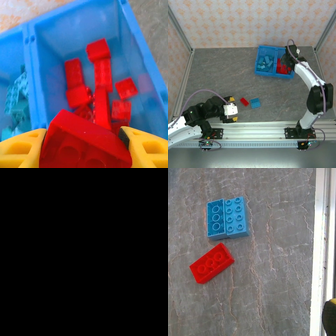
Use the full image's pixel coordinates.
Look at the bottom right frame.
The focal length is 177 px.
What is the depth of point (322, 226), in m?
0.251
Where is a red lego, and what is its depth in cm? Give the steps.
Position in the image: (211, 263)
Endpoints: (194, 277), (228, 251)
Apparent size = √((228 - 194)² + (277 - 251)²) = 43 px
Actual size ≈ 6.7 cm
Depth = focal length × actual size / apparent size = 177 × 6.7 / 43 = 27.6 cm
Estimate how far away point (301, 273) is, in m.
0.239
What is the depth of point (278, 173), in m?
0.301
